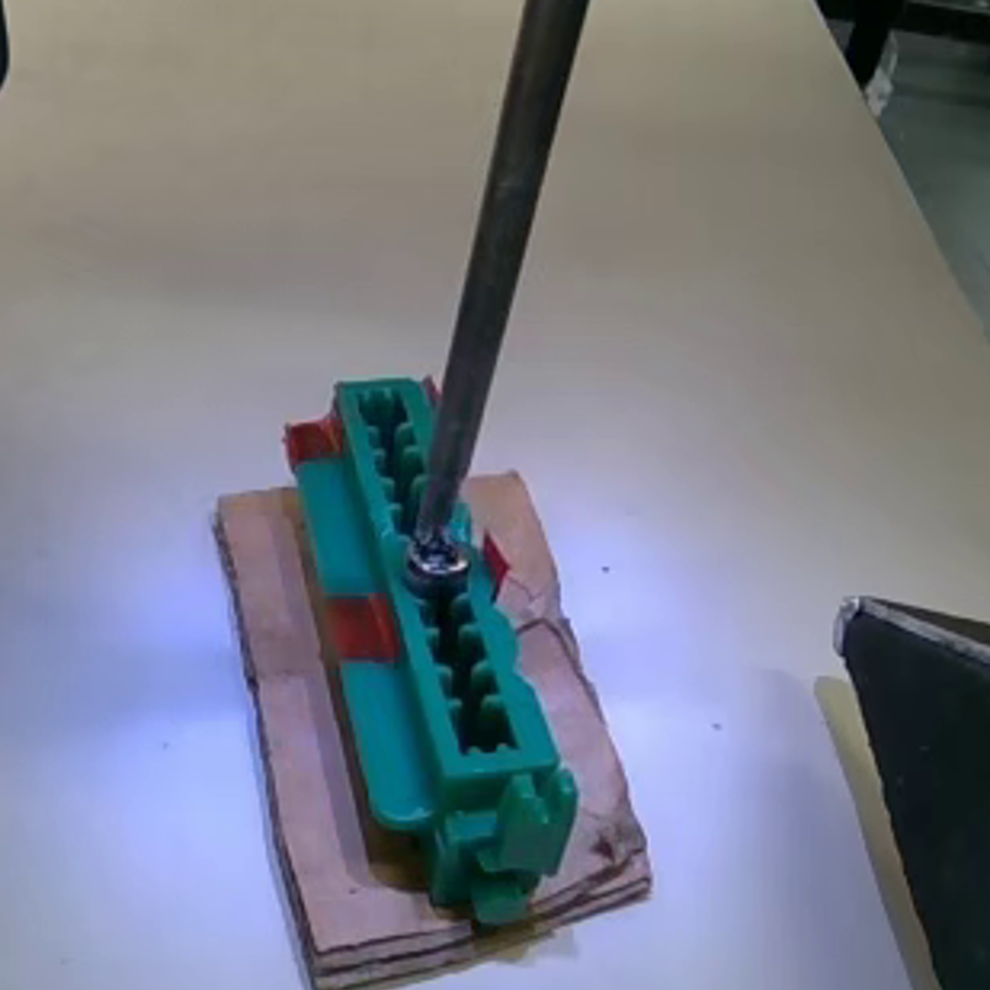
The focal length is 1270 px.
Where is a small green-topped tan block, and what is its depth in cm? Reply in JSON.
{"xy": [462, 773], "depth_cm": 8.1}
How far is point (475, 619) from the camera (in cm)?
9.1
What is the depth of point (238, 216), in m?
0.15
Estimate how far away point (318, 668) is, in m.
0.10
